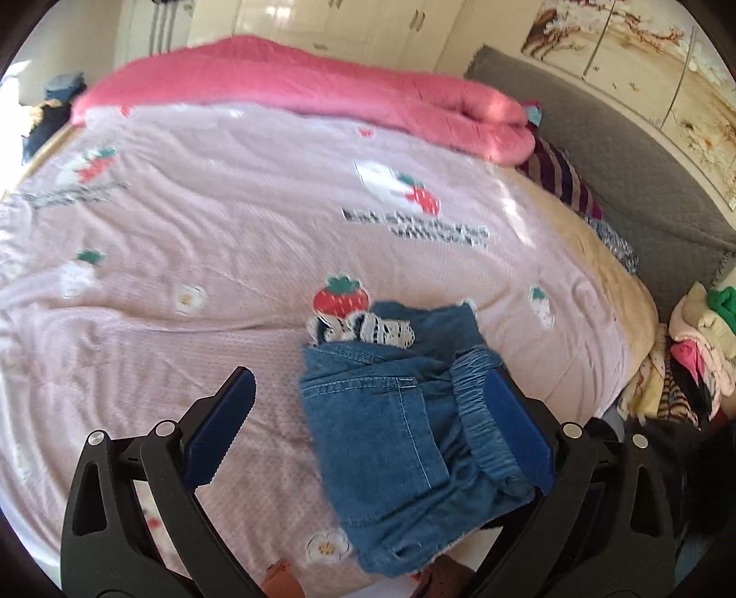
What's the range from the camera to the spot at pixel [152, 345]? approx. 188mm
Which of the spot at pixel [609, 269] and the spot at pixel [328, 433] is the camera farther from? the spot at pixel [609, 269]
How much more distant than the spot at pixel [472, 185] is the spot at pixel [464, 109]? approx. 352mm
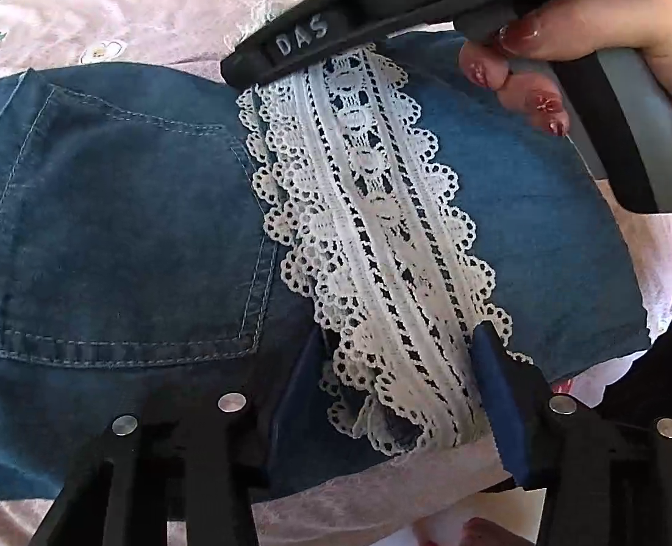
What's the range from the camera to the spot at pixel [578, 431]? approx. 61mm
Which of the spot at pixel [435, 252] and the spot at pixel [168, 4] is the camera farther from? the spot at pixel [168, 4]
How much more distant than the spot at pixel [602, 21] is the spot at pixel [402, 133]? approx. 84mm
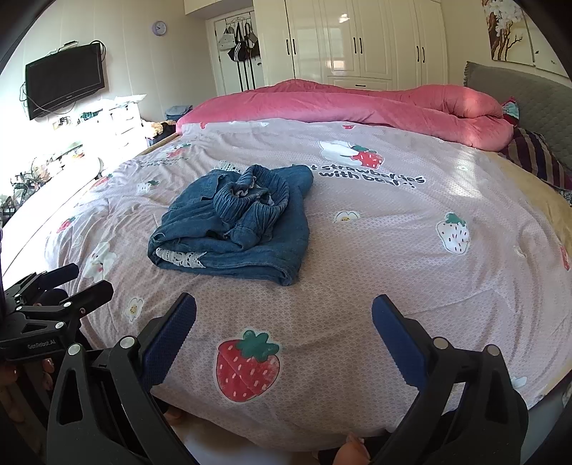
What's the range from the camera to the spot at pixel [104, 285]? approx. 132mm
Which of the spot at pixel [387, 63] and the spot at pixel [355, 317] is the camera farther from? the spot at pixel [387, 63]
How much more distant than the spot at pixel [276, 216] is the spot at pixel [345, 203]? approx. 72mm
